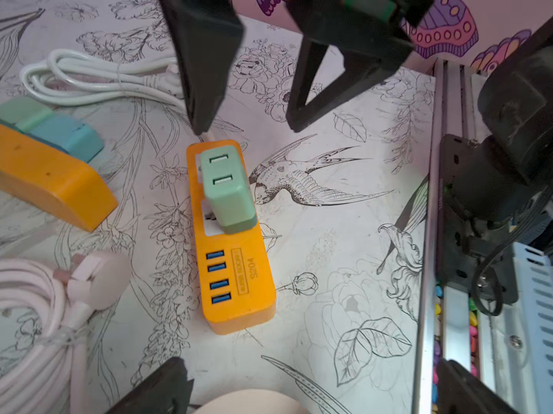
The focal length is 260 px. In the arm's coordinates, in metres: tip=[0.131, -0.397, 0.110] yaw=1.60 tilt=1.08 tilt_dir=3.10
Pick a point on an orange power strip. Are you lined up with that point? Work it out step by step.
Orange power strip: pixel (237, 283)
Going straight down, the gripper lands at: (295, 395)
Error right in the picture ≈ -0.044 m
Error up in the picture ≈ 0.060 m
Picture right, in the arm's axes = (cos(yaw), sin(yaw)) = (cos(1.60), sin(1.60)) = (-0.029, 1.000)
Picture up, in the arm's axes = (-sin(yaw), cos(yaw)) = (-1.000, -0.029)
Move = error right × picture right + error up × picture up = -0.044 × (-0.029, 1.000) + 0.060 × (-1.000, -0.029) = (-0.059, -0.046) m
New position = tip + move = (0.131, -0.397) + (-0.059, -0.046) = (0.072, -0.443) m
Length of the move = √((-0.059)² + (-0.046)²) = 0.075 m
Lined up (within 0.02 m)? 0.075 ≥ 0.02, so no
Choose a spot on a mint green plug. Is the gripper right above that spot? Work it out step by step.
Mint green plug: pixel (224, 177)
Going straight down, the gripper lands at: (295, 395)
Error right in the picture ≈ -0.055 m
Error up in the picture ≈ 0.108 m
Picture right, in the arm's axes = (cos(yaw), sin(yaw)) = (cos(1.60), sin(1.60)) = (-0.029, 1.000)
Picture up, in the arm's axes = (-sin(yaw), cos(yaw)) = (-1.000, -0.029)
Move = error right × picture right + error up × picture up = -0.055 × (-0.029, 1.000) + 0.108 × (-1.000, -0.029) = (-0.106, -0.058) m
New position = tip + move = (0.131, -0.397) + (-0.106, -0.058) = (0.025, -0.455) m
Length of the move = √((-0.106)² + (-0.058)²) = 0.121 m
Lined up (within 0.02 m)? 0.121 ≥ 0.02, so no
